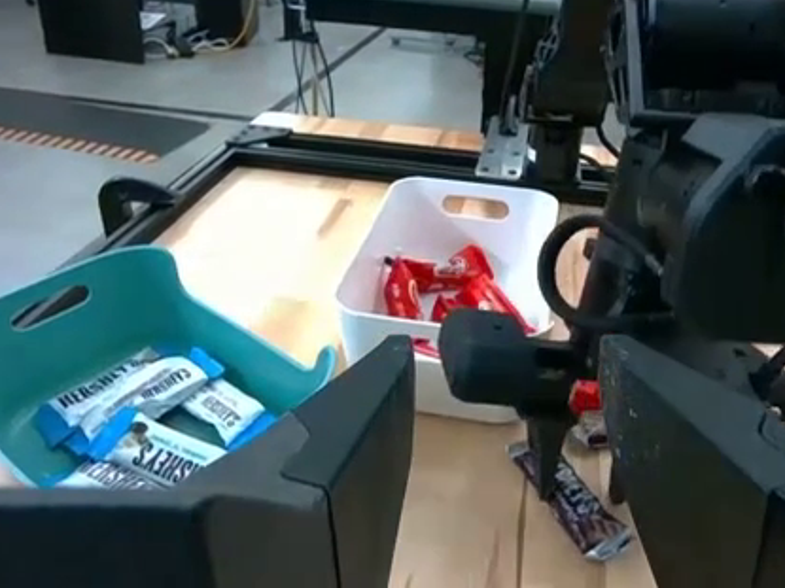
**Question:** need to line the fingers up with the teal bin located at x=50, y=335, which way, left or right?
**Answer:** left

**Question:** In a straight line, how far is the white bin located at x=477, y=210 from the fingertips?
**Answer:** 435 mm

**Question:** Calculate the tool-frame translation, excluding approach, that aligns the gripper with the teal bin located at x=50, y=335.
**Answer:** 264 mm left; 123 mm down

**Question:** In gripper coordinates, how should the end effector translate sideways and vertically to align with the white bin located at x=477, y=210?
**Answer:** 9 mm right; 94 mm down

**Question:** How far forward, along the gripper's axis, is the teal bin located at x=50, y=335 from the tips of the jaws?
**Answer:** 243 mm

